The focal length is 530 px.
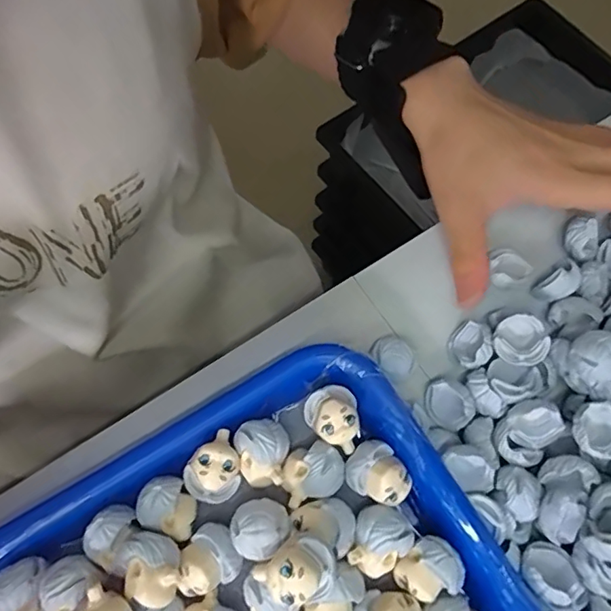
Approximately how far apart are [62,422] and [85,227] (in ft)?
0.540

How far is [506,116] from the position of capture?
27.7 cm

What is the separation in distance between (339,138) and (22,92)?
56.9 centimetres

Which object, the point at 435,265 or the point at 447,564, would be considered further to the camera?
the point at 435,265

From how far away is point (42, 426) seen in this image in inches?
13.35

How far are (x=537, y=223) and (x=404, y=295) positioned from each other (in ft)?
0.289

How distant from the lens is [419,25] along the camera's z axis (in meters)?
0.299

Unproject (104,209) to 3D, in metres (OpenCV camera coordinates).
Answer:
(-0.090, -0.043, 0.237)

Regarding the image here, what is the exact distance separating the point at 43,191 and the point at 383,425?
6.86 inches

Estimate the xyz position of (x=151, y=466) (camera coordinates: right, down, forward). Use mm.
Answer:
(-67, 70, 230)

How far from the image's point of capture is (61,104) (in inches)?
7.97

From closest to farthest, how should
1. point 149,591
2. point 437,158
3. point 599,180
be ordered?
point 149,591 → point 599,180 → point 437,158

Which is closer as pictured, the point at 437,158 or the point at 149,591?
the point at 149,591

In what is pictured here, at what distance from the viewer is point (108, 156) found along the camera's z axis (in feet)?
0.739

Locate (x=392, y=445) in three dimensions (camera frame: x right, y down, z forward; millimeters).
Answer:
(39, 63, 235)

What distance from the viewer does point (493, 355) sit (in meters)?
0.255

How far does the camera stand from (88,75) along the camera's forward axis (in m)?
0.204

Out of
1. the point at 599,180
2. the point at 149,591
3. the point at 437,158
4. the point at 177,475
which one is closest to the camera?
the point at 149,591

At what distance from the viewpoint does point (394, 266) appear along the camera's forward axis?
28.8cm

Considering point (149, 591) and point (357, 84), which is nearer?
point (149, 591)

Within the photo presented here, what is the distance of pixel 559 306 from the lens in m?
0.265

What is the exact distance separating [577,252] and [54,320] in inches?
11.19

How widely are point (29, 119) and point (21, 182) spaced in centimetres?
2.4
